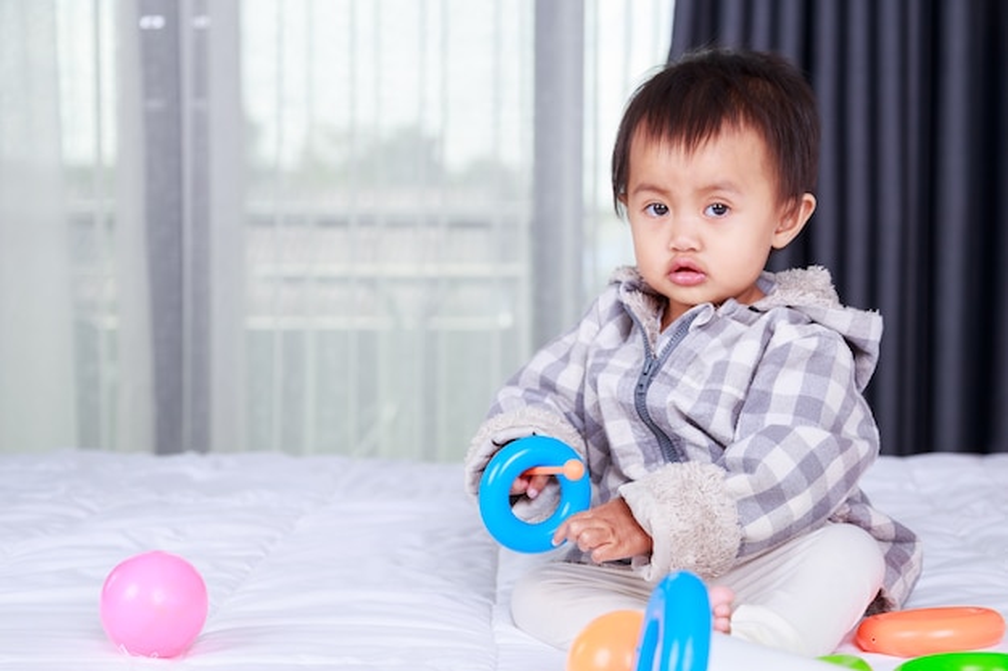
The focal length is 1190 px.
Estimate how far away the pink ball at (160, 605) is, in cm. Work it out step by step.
Endpoints: (99, 604), (208, 604)
True size ≈ 8.9 cm
Size in pixels = 208 − 99 = 109 px
Distance = focal length × true size ÷ size in pixels = 1190 × 8.9 ÷ 109 = 97.2 cm
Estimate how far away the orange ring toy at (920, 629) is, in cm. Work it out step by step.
Endpoints: (854, 640), (1004, 621)
True size ≈ 13.0 cm
Size in pixels = √((1004 − 854)² + (640 − 621)²) = 151 px
Distance = focal length × true size ÷ size in pixels = 1190 × 13.0 ÷ 151 = 102.5 cm
